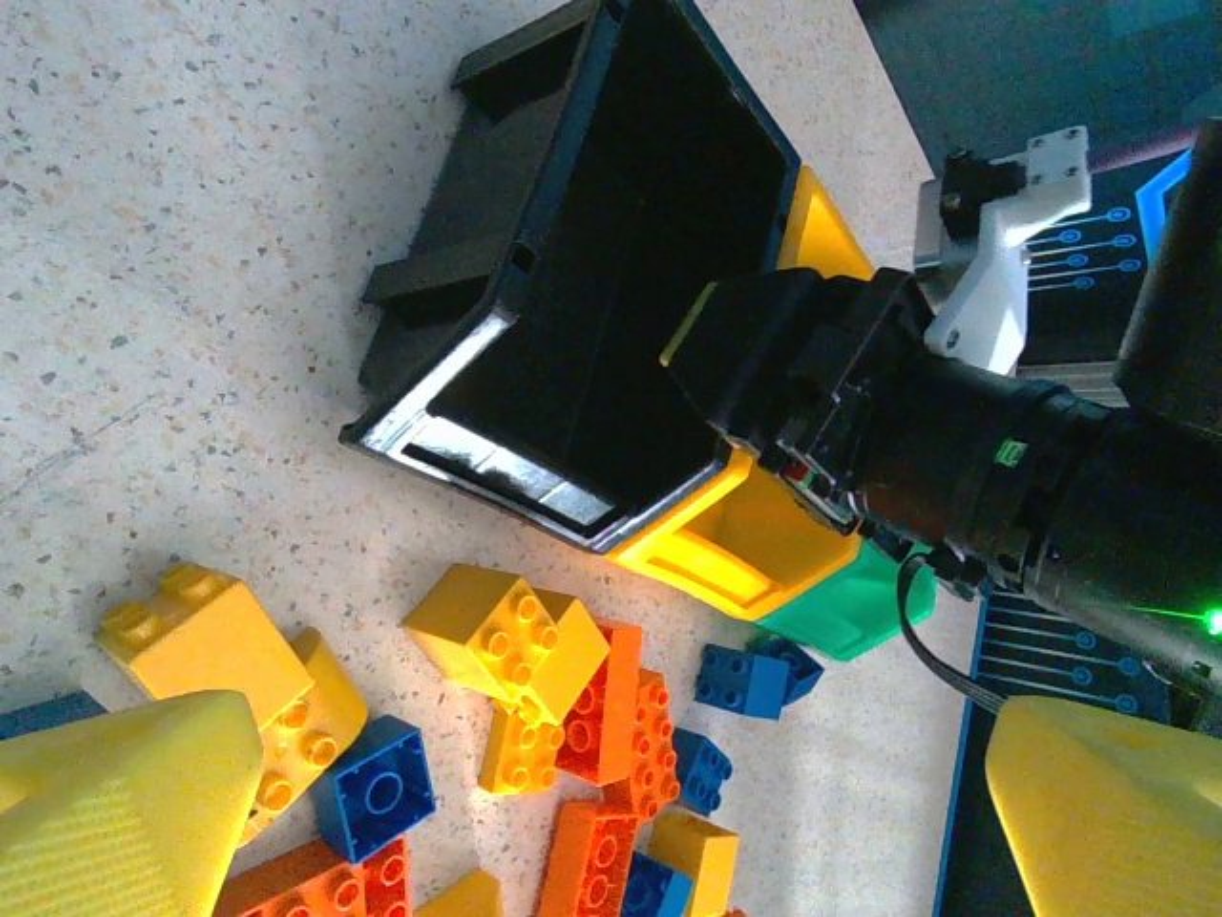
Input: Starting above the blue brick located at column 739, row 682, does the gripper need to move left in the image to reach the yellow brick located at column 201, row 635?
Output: yes
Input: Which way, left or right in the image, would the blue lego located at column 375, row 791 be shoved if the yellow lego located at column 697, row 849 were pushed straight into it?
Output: left
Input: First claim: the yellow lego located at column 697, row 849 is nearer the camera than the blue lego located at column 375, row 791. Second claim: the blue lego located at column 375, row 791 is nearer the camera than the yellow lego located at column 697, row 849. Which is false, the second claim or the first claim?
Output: the first claim
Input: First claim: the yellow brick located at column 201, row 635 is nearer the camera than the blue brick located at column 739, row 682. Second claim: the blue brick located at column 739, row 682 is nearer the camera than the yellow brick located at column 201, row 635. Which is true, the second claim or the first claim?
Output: the first claim
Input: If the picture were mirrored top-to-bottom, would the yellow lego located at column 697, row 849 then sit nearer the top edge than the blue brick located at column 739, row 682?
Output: yes
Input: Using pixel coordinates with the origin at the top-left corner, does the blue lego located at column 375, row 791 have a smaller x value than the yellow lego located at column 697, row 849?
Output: yes
